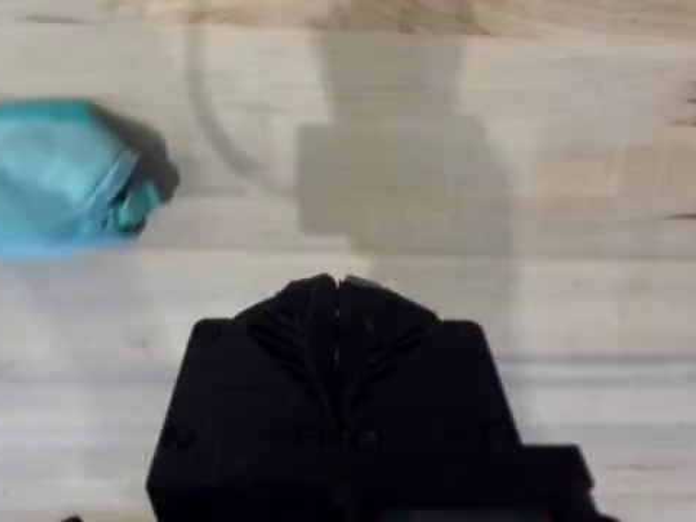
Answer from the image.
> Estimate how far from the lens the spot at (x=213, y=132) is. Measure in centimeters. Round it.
About 31 centimeters from the camera.
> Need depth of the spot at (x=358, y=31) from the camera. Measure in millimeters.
285 millimeters or so.
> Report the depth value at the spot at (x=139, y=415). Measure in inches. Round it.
Depth: 16 inches.
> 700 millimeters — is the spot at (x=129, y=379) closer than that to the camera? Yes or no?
yes
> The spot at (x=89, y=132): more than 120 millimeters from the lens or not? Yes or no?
yes
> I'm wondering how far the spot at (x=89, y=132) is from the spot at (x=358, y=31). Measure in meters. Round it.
0.15 meters
